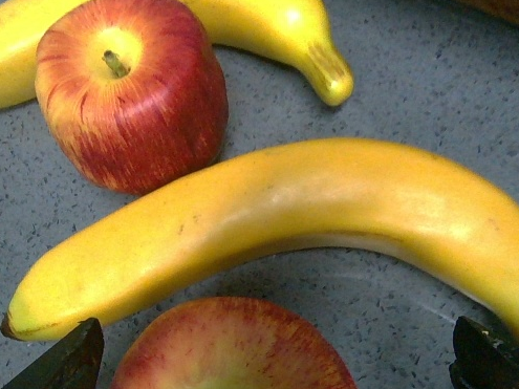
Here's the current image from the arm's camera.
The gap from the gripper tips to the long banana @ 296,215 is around five centimetres.
